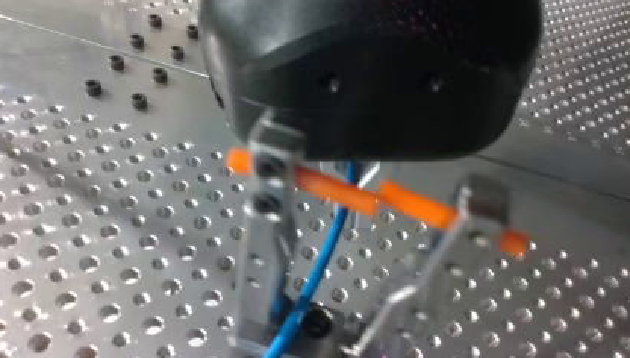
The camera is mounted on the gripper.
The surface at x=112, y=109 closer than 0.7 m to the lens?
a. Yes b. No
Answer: a
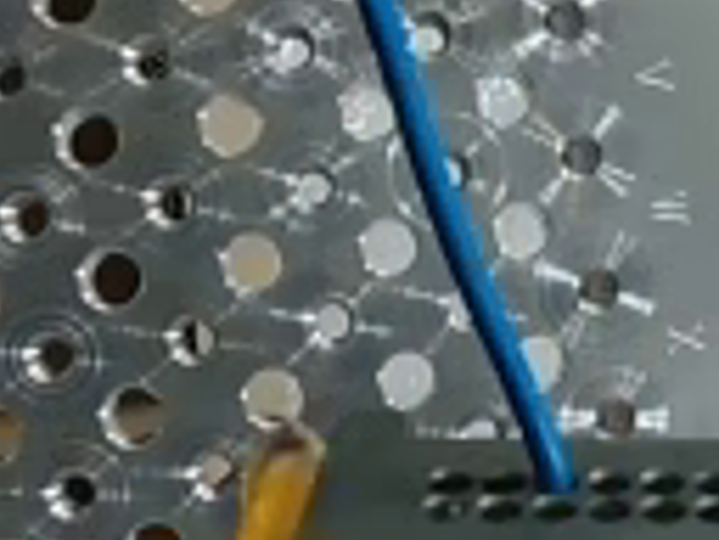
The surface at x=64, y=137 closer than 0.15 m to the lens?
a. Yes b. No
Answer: b
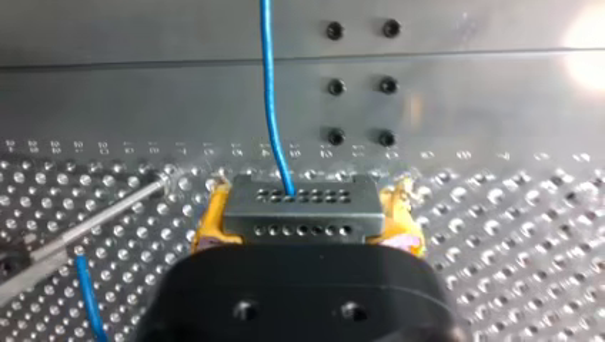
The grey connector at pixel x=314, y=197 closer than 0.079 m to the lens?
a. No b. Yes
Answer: a
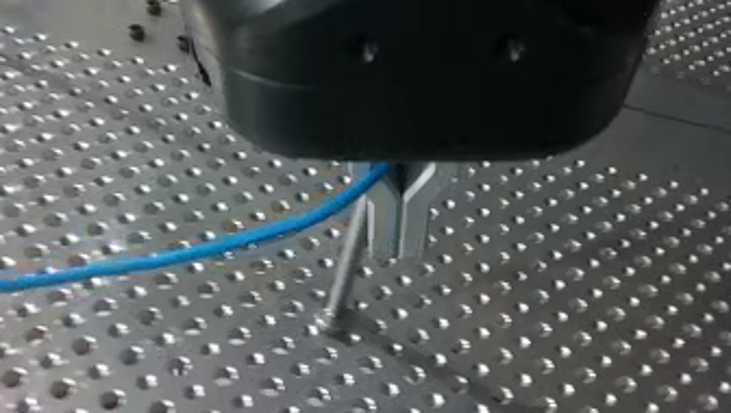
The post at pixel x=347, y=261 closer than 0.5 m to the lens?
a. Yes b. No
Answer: a
